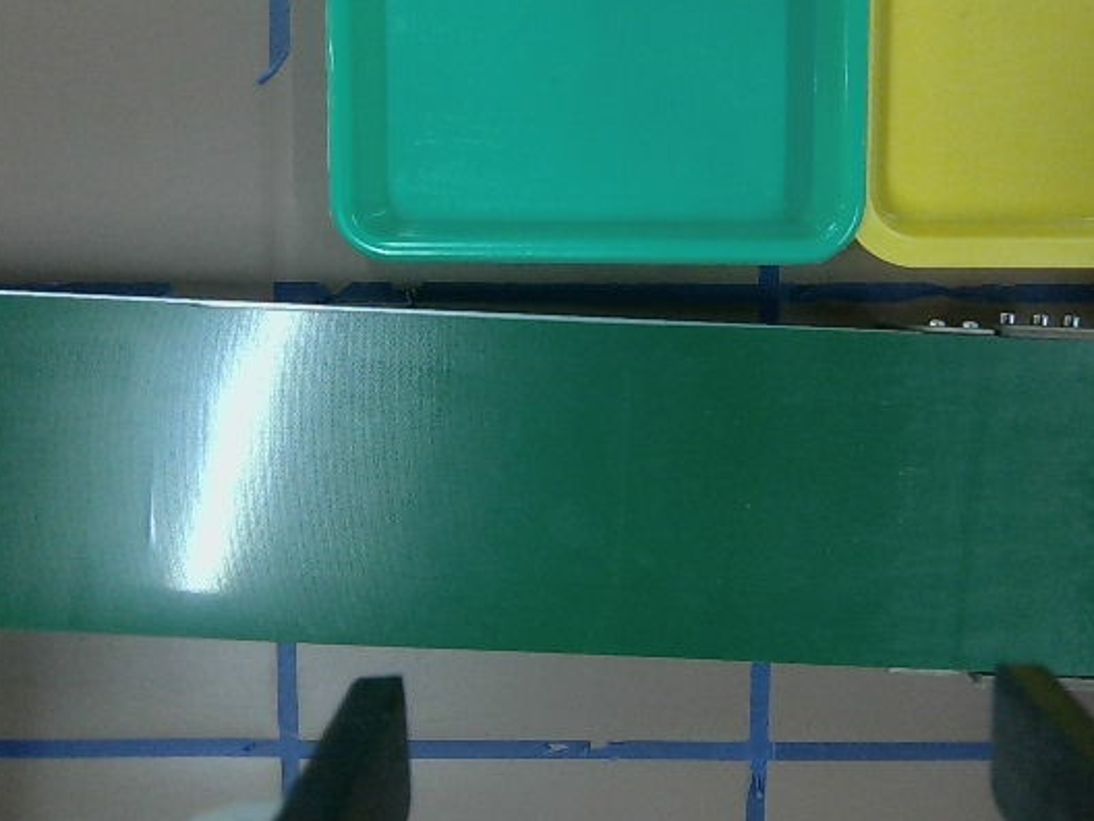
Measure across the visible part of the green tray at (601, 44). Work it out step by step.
True size ≈ 24.7 cm
Edges: (330, 54), (865, 54)
Size in pixels = 865 - 330 = 535 px
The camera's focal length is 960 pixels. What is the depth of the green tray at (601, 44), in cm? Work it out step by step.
Distance from the camera = focal length · true size / size in pixels = 960 · 24.7 / 535 = 44.3 cm
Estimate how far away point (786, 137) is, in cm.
47.1
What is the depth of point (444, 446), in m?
0.419
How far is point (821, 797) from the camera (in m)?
0.502
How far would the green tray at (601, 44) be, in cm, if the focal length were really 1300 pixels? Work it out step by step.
Distance from the camera = focal length · true size / size in pixels = 1300 · 24.7 / 535 = 60.0 cm
